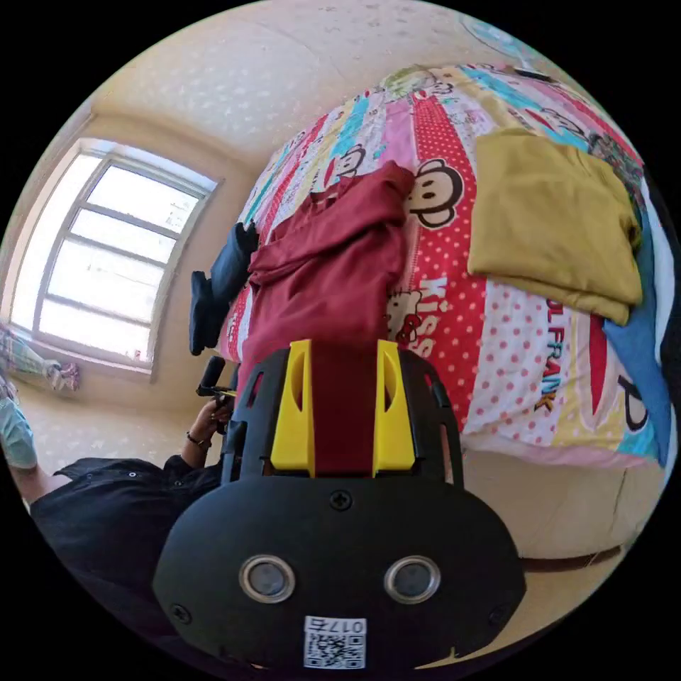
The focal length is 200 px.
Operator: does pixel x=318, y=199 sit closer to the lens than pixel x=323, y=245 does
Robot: No.
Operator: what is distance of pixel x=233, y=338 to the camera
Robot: Seen from the camera, pixel x=233, y=338 lies at a depth of 67.2 centimetres.
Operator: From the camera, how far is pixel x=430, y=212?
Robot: Along the camera's viewing axis, pixel x=430, y=212 is 27.6 centimetres out.
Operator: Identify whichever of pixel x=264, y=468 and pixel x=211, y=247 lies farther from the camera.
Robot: Seen from the camera, of pixel x=264, y=468 and pixel x=211, y=247 the further one is pixel x=211, y=247.
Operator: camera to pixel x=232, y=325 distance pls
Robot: The distance from the camera to pixel x=232, y=325 is 70.1 centimetres.
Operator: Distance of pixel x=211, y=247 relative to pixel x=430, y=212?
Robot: The real-world distance between pixel x=430, y=212 and pixel x=211, y=247 is approximately 186.4 centimetres.
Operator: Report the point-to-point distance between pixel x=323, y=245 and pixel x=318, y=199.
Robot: The distance of pixel x=323, y=245 from pixel x=318, y=199 is about 28.0 centimetres.
